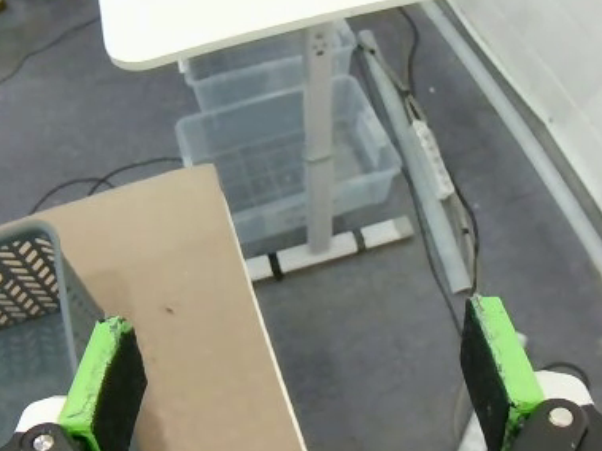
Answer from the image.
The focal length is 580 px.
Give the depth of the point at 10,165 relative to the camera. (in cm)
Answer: about 172.6 cm
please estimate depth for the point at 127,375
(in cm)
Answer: about 12.5 cm
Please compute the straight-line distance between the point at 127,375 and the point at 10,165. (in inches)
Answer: about 73.0 in
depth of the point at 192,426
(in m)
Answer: about 0.434 m
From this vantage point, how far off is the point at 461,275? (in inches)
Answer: about 57.1 in
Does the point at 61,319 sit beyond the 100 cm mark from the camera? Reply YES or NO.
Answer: NO
